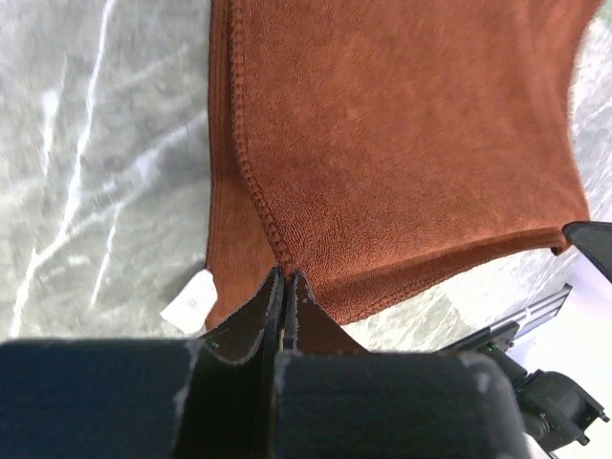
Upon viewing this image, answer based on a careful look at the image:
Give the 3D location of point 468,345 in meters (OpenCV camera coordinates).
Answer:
(0.233, 0.162, 0.530)

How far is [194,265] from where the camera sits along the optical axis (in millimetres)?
216

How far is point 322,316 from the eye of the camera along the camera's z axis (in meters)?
0.10

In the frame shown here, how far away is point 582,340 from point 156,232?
0.82 m

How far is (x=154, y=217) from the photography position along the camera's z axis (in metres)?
0.19

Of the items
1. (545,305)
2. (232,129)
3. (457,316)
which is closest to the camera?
(232,129)

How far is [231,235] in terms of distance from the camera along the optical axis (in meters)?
0.21

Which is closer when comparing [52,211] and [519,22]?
[52,211]

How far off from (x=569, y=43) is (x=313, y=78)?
0.26 metres

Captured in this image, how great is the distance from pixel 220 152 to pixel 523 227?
0.22m

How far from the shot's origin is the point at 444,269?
0.22 metres

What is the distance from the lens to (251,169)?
18.7cm

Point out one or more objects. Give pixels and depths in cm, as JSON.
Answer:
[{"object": "white label", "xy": [189, 302], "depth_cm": 22.5}]

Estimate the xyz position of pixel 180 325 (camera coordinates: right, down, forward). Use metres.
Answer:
(-0.077, 0.058, 0.230)

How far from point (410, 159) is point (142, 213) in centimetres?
16.1

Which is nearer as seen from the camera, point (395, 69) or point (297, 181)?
point (297, 181)

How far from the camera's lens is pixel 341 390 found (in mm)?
31

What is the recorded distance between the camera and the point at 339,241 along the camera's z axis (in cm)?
17.2
